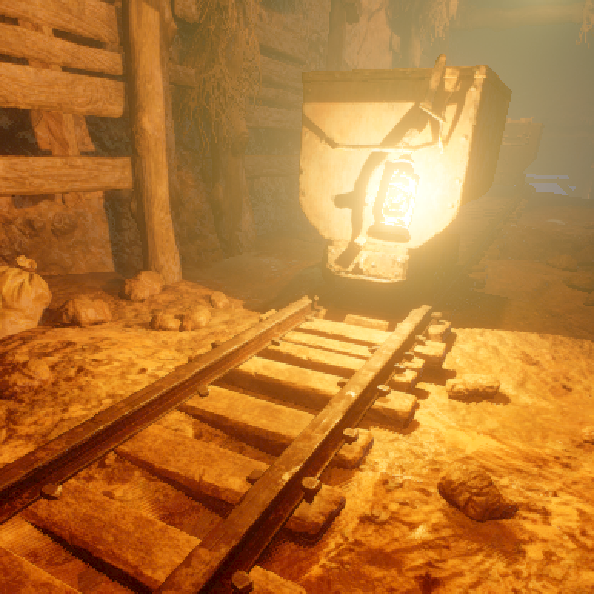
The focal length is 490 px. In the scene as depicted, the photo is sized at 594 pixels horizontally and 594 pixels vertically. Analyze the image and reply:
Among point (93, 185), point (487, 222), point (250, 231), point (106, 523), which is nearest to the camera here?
point (106, 523)

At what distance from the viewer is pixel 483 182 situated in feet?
12.4

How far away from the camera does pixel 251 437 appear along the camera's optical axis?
6.38ft

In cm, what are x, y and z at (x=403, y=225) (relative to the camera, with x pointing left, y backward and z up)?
(-56, -278, 36)

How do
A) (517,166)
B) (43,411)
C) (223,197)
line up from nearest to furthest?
(43,411) < (223,197) < (517,166)

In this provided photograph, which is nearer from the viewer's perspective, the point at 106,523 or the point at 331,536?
the point at 106,523

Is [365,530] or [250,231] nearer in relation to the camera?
[365,530]

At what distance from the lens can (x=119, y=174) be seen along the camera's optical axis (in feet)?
13.3

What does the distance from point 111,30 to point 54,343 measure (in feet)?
8.08

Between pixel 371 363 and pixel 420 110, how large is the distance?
1404 millimetres

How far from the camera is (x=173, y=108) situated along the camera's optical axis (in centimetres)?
459

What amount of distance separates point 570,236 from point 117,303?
6401mm

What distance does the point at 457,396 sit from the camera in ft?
8.58

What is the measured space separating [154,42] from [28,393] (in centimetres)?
294

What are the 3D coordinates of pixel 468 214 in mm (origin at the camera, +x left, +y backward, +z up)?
(-2824, -8738, 1295)

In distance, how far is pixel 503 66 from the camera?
17.4 metres

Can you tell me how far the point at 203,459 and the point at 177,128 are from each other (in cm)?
408

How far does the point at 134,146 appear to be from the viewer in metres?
4.03

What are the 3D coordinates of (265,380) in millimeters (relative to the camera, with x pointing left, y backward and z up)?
(162, -2400, -427)

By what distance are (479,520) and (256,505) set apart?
2.30 feet

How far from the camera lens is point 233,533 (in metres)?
1.24

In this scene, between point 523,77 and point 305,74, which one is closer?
point 305,74

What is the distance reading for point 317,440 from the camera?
67.4 inches
